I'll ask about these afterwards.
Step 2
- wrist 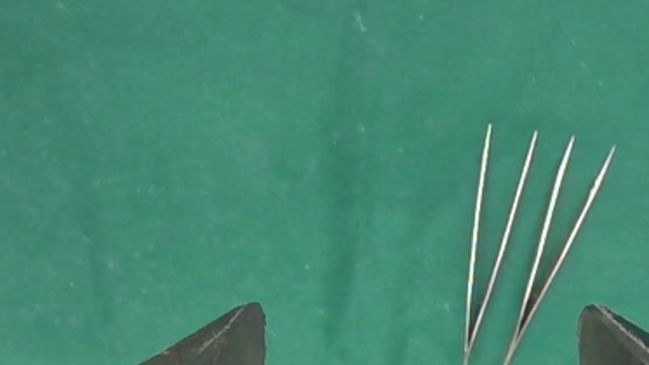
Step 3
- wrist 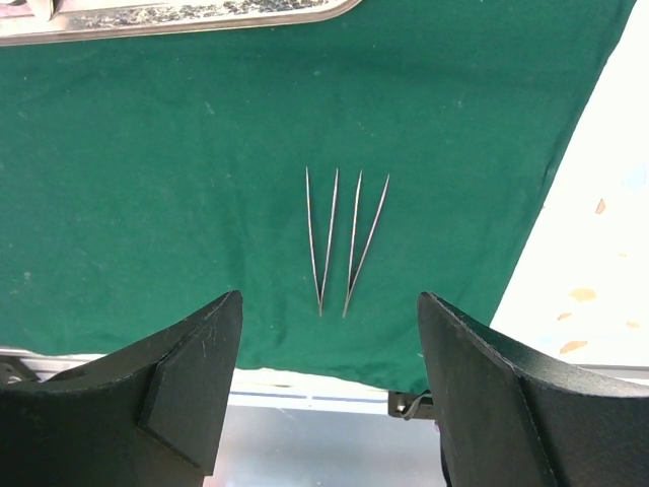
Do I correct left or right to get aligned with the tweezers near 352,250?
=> Right!
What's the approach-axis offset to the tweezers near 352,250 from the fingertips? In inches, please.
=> Around 3.5 inches to go.
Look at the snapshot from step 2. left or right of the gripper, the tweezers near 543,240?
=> Confirmed: right.
